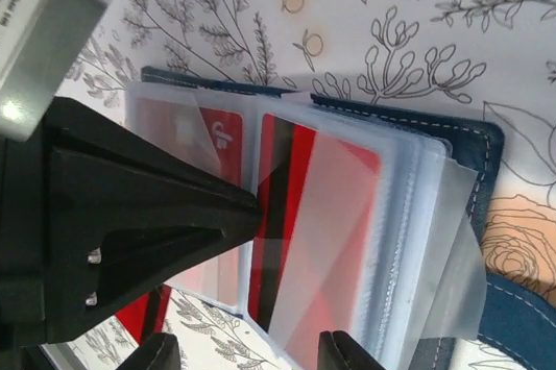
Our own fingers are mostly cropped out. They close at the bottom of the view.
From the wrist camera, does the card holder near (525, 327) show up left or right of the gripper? right
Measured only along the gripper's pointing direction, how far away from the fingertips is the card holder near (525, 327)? about 2.3 cm
